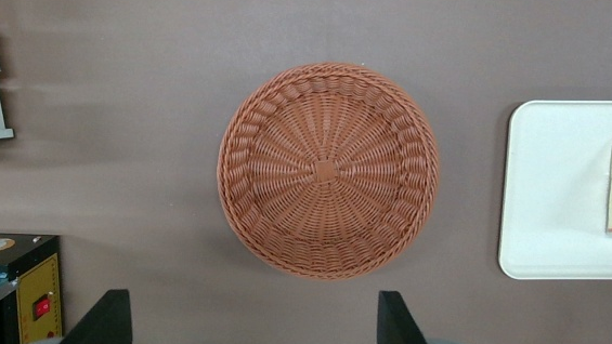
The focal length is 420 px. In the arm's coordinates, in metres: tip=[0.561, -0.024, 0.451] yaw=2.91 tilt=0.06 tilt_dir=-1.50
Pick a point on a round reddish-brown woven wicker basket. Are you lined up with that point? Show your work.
Round reddish-brown woven wicker basket: at (327, 156)
Going straight down, the gripper lands at: (284, 164)
Offset right in the picture ~ 0.062 m
Offset up in the picture ~ 0.012 m
Picture right, in the arm's axes = (cos(yaw), sin(yaw)) = (cos(2.91), sin(2.91)) = (-0.973, 0.230)
Picture up, in the arm's axes = (-sin(yaw), cos(yaw)) = (-0.230, -0.973)
Move = offset right * picture right + offset up * picture up = 0.062 * (-0.973, 0.230) + 0.012 * (-0.230, -0.973) = (-0.063, 0.003) m
New position = tip + move = (0.561, -0.024) + (-0.063, 0.003) = (0.498, -0.021) m
Length of the move = sqrt((-0.063)**2 + 0.003**2) = 0.063 m
Lined up (within 0.02 m)? 0.063 >= 0.02, so no
